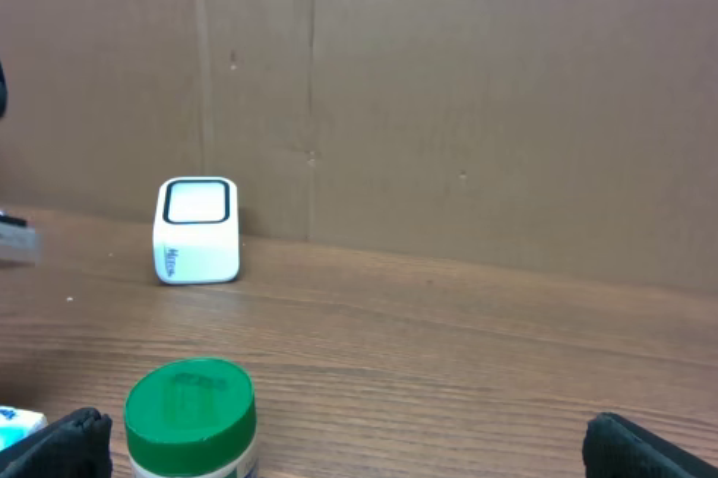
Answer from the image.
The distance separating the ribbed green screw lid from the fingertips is 17.9 centimeters.
